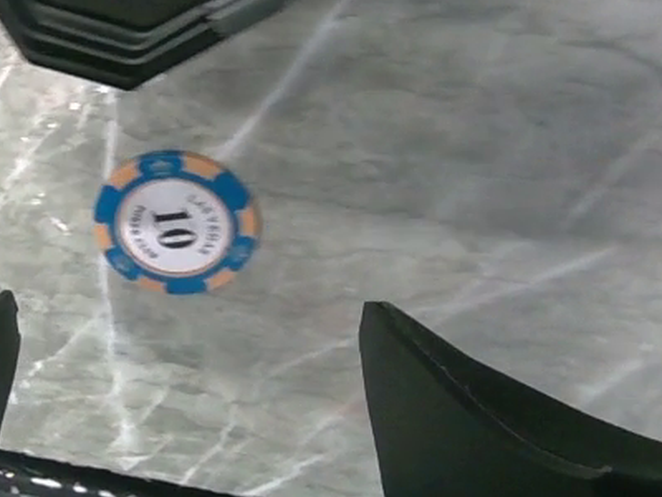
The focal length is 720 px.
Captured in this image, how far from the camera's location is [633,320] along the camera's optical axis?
0.202 metres

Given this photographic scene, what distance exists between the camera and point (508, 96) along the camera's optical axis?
16.4 centimetres

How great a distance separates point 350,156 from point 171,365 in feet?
0.264

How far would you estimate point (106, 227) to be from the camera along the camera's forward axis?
6.86 inches

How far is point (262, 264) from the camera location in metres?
0.184

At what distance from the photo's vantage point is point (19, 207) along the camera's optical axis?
16.9 centimetres

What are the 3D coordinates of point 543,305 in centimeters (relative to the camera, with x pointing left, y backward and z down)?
(-5.4, -19.8, 1.5)

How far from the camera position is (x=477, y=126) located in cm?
16.7

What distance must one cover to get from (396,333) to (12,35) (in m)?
0.076

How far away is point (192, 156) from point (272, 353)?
6.4cm

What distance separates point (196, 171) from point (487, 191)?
6.9 cm

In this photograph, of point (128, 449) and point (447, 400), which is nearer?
point (447, 400)

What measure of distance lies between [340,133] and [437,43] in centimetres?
2.8

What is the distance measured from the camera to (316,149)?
0.548 feet

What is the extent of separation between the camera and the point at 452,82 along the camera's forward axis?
0.527 feet

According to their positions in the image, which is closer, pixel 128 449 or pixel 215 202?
pixel 215 202

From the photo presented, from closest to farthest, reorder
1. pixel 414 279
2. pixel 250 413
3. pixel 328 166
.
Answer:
pixel 328 166, pixel 414 279, pixel 250 413

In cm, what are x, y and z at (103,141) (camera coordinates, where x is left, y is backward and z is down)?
(5.3, -16.1, -2.5)

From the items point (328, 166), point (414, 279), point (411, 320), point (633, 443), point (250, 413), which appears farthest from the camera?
point (250, 413)

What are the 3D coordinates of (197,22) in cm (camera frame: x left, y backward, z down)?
(1.8, -9.6, -3.1)

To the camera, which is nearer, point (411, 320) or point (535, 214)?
point (411, 320)

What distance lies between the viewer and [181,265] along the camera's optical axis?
0.182 meters

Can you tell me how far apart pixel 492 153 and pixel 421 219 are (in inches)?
0.89
